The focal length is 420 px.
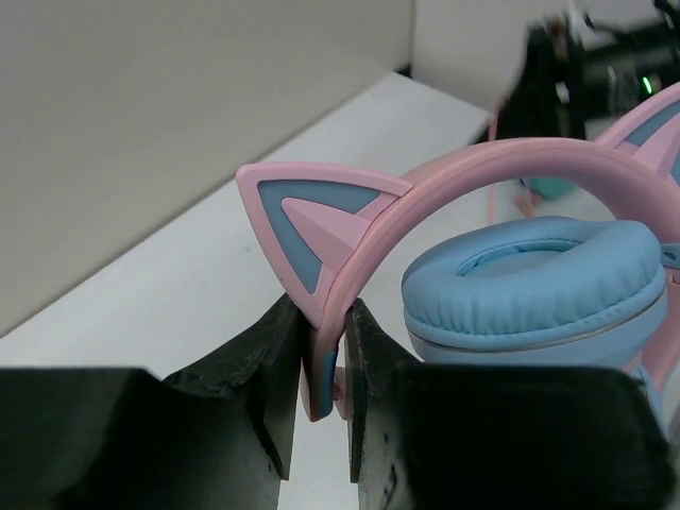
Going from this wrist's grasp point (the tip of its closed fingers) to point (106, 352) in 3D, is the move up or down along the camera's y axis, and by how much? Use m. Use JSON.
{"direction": "down", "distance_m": 0.109}

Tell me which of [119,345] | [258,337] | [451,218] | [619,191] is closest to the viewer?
[258,337]

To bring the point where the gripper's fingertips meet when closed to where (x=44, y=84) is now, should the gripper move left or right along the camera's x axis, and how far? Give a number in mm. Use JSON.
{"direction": "left", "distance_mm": 321}

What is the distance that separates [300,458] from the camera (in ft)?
0.290

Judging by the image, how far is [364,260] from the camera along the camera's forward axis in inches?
4.82

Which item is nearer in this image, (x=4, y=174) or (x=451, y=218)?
(x=4, y=174)

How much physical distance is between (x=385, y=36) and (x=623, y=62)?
0.627 metres

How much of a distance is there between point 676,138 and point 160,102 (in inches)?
22.75

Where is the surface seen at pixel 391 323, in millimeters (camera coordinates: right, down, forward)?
(69, 86, 557)

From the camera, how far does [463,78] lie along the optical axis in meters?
0.861

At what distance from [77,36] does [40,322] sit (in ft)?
1.272

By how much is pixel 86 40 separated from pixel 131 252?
1.018 feet

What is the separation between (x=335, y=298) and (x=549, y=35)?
0.285 metres

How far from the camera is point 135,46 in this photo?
1.644 ft

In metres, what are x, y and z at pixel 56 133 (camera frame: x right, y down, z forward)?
(-0.338, -0.150, 0.492)

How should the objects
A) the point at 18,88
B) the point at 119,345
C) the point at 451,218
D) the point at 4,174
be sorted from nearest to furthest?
1. the point at 18,88
2. the point at 4,174
3. the point at 119,345
4. the point at 451,218

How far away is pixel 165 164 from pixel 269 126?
0.198 m

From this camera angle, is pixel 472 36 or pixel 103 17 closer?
pixel 103 17

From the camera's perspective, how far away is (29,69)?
1.438ft

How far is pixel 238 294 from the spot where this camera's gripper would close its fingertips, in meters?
0.473

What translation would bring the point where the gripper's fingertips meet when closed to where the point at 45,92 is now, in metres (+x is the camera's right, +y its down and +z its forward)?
(-0.323, -0.202, 0.311)

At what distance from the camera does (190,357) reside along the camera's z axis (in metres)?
0.545

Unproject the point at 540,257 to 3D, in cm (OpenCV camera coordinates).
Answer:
(6.3, 0.0, 13.1)

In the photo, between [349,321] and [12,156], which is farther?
[12,156]

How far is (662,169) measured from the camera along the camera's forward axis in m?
0.145

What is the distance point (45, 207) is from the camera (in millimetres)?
529

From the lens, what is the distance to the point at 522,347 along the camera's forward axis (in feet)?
0.393
